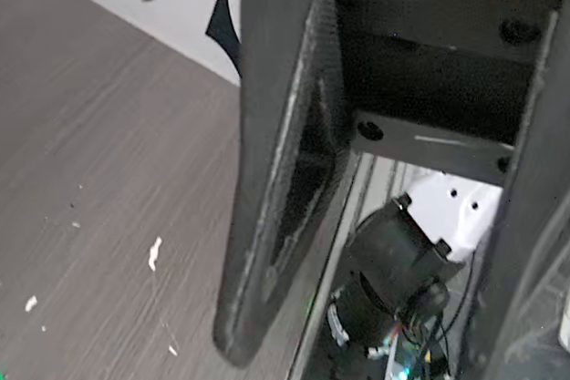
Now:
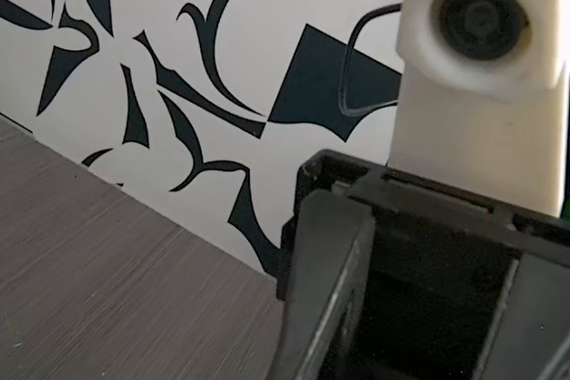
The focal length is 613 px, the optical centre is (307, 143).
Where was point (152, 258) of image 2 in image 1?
[126, 71]
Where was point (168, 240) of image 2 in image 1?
[142, 52]
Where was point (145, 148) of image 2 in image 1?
out of view
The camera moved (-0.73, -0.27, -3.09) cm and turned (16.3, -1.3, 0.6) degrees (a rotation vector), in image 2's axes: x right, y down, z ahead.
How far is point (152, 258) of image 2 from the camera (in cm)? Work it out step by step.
Same point in image 1: (126, 71)
Lens distortion: small, but non-square pixels can throw off triangulation
Estimated depth: about 73.6 cm
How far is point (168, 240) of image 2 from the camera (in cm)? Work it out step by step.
Same point in image 1: (142, 52)
Lens distortion: small, but non-square pixels can throw off triangulation
Estimated depth: about 78.0 cm
